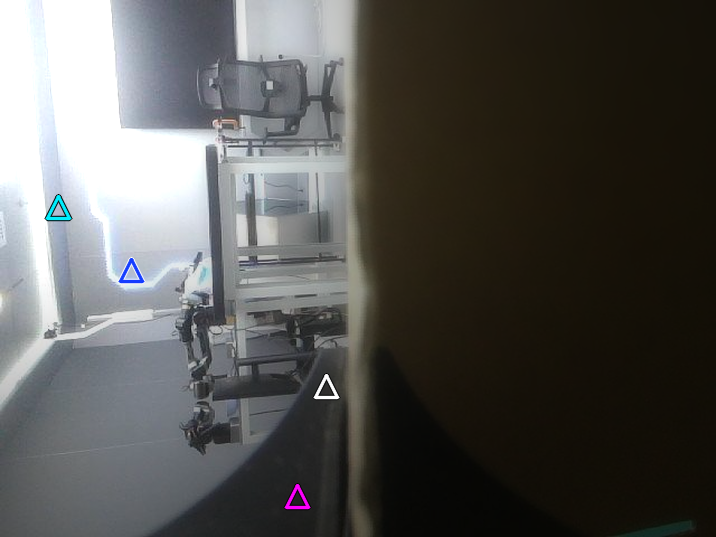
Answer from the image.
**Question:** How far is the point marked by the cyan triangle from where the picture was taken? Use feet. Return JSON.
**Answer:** {"estimate_ft": 12}

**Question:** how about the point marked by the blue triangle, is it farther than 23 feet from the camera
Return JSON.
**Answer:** {"estimate": false}

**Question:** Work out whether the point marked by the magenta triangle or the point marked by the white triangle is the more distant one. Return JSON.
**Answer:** {"estimate": "point marked by the white triangle"}

